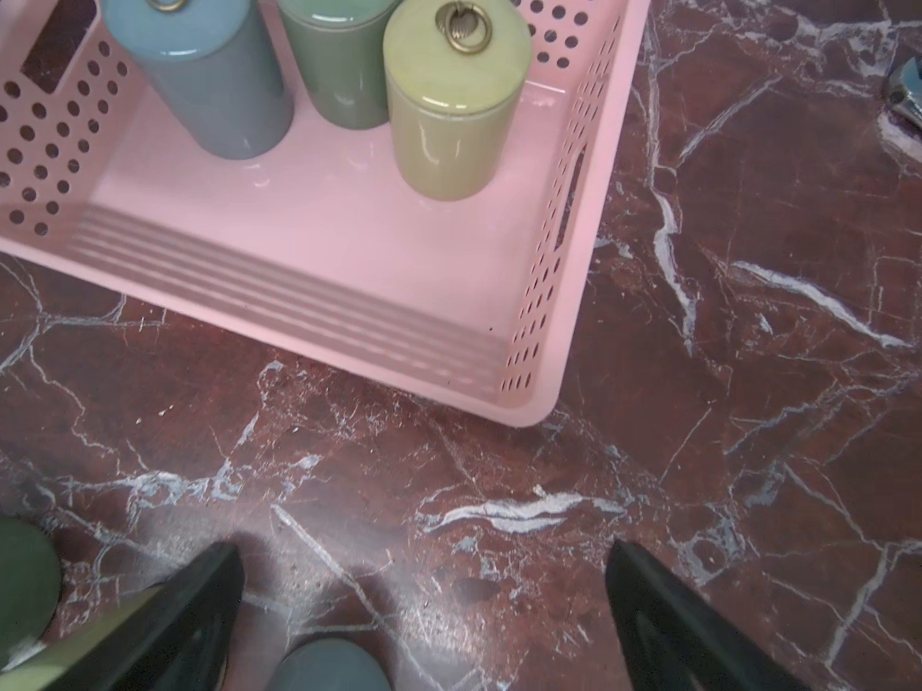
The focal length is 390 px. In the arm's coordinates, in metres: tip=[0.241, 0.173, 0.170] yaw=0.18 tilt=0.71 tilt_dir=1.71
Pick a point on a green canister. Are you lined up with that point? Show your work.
Green canister: at (334, 30)
Where the gripper would land if lowered straight down: (416, 488)
Error right in the image ~ -0.048 m
Error up in the image ~ 0.232 m
Image right, in the arm's axes = (cos(yaw), sin(yaw)) = (cos(0.18), sin(0.18)) = (0.984, 0.179)
Image up, in the arm's axes = (-sin(yaw), cos(yaw)) = (-0.179, 0.984)
Move = error right * image right + error up * image up = -0.048 * (0.984, 0.179) + 0.232 * (-0.179, 0.984) = (-0.089, 0.220) m
Goal = tip + move = (0.241, 0.173) + (-0.089, 0.220) = (0.152, 0.393) m
Length of the move = sqrt((-0.089)**2 + 0.220**2) = 0.237 m
Lined up (within 0.02 m)? 0.237 >= 0.02, so no
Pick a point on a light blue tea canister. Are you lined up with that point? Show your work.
Light blue tea canister: at (199, 46)
Where the gripper would land if lowered straight down: (416, 488)
Error right in the image ~ -0.117 m
Error up in the image ~ 0.215 m
Image right, in the arm's axes = (cos(yaw), sin(yaw)) = (cos(0.18), sin(0.18)) = (0.984, 0.179)
Image up, in the arm's axes = (-sin(yaw), cos(yaw)) = (-0.179, 0.984)
Move = error right * image right + error up * image up = -0.117 * (0.984, 0.179) + 0.215 * (-0.179, 0.984) = (-0.154, 0.191) m
Goal = tip + move = (0.241, 0.173) + (-0.154, 0.191) = (0.087, 0.364) m
Length of the move = sqrt((-0.154)**2 + 0.191**2) = 0.245 m
Lined up (within 0.02 m)? 0.245 >= 0.02, so no
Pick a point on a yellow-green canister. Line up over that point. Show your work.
Yellow-green canister: at (457, 49)
Where the gripper would land if lowered straight down: (416, 488)
Error right in the image ~ 0.018 m
Error up in the image ~ 0.204 m
Image right, in the arm's axes = (cos(yaw), sin(yaw)) = (cos(0.18), sin(0.18)) = (0.984, 0.179)
Image up, in the arm's axes = (-sin(yaw), cos(yaw)) = (-0.179, 0.984)
Move = error right * image right + error up * image up = 0.018 * (0.984, 0.179) + 0.204 * (-0.179, 0.984) = (-0.019, 0.204) m
Goal = tip + move = (0.241, 0.173) + (-0.019, 0.204) = (0.222, 0.377) m
Length of the move = sqrt((-0.019)**2 + 0.204**2) = 0.205 m
Lined up already (within 0.02 m)? 0.205 >= 0.02, so no
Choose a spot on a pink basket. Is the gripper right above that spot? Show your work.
Pink basket: at (291, 246)
Where the gripper would land if lowered straight down: (416, 488)
Error right in the image ~ -0.090 m
Error up in the image ~ 0.153 m
Image right, in the arm's axes = (cos(yaw), sin(yaw)) = (cos(0.18), sin(0.18)) = (0.984, 0.179)
Image up, in the arm's axes = (-sin(yaw), cos(yaw)) = (-0.179, 0.984)
Move = error right * image right + error up * image up = -0.090 * (0.984, 0.179) + 0.153 * (-0.179, 0.984) = (-0.116, 0.134) m
Goal = tip + move = (0.241, 0.173) + (-0.116, 0.134) = (0.125, 0.307) m
Length of the move = sqrt((-0.116)**2 + 0.134**2) = 0.177 m
Lined up (within 0.02 m)? 0.177 >= 0.02, so no
